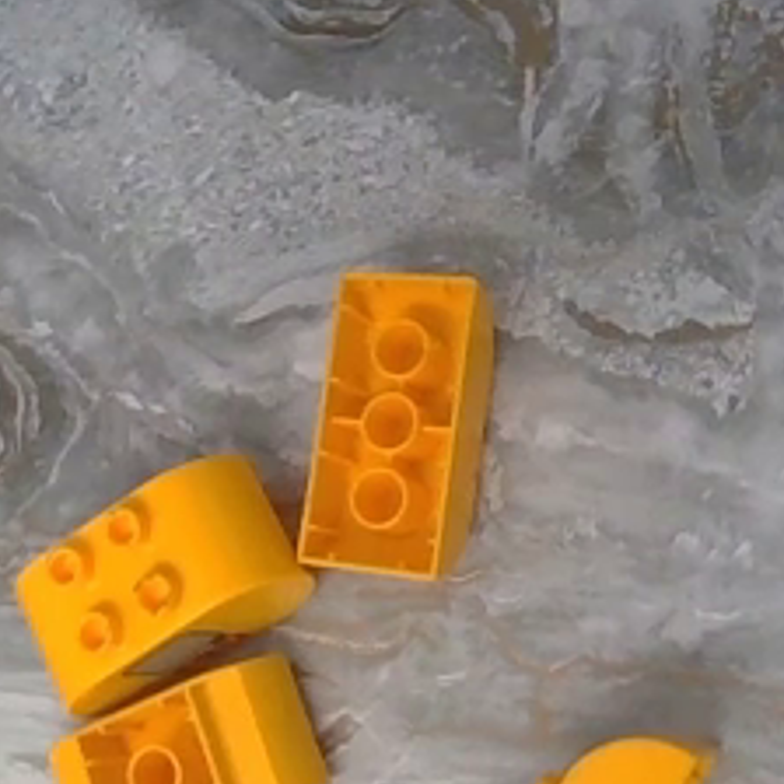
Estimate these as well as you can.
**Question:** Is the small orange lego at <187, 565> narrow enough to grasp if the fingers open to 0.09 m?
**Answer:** yes

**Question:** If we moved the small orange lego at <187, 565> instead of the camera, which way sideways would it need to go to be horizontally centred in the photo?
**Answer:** right

